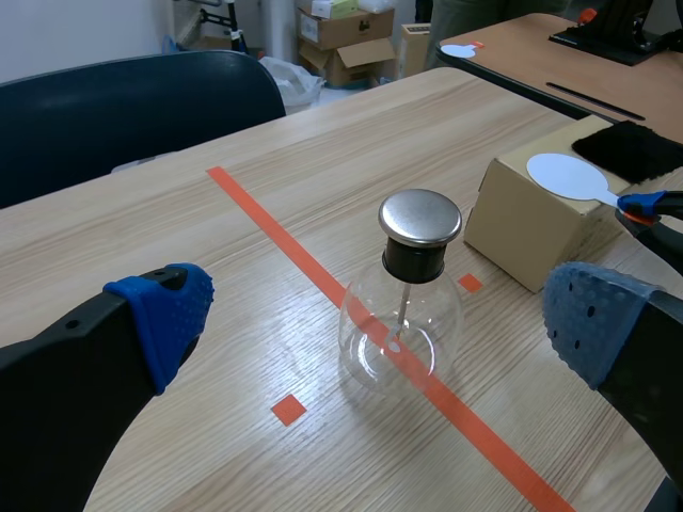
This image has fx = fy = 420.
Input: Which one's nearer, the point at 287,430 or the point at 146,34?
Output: It looks like the point at 287,430 is nearer.
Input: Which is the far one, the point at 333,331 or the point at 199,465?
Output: The point at 333,331, I'd say.
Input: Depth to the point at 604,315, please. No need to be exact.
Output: Depth: 82 millimetres.
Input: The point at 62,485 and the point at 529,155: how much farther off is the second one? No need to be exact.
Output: The point at 529,155 is 322 millimetres farther back.
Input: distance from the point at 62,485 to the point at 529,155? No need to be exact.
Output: About 415 millimetres, straight-line.
